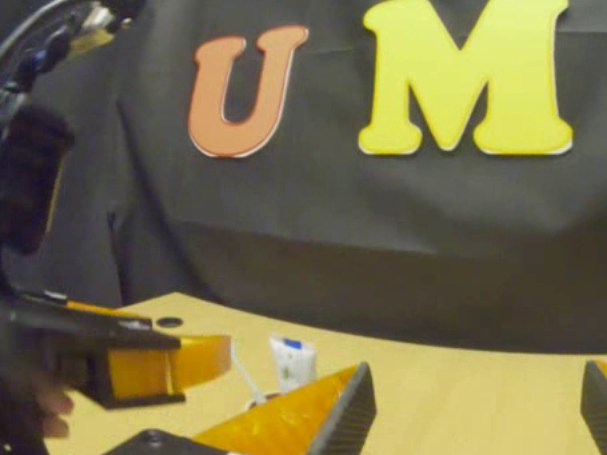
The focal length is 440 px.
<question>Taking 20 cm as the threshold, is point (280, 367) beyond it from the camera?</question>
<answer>Yes.</answer>
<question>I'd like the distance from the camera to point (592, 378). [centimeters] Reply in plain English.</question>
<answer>Looking through the camera, point (592, 378) is about 11.0 cm away.</answer>
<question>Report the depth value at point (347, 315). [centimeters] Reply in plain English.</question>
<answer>The camera is separated from point (347, 315) by 73.9 cm.</answer>
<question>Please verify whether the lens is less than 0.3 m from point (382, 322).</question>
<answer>No.</answer>
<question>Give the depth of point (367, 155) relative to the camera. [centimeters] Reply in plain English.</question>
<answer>From the viewpoint of this photo, point (367, 155) is 68.9 cm away.</answer>
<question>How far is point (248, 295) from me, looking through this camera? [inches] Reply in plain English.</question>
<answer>Point (248, 295) has a depth from the camera of 34.4 in.</answer>
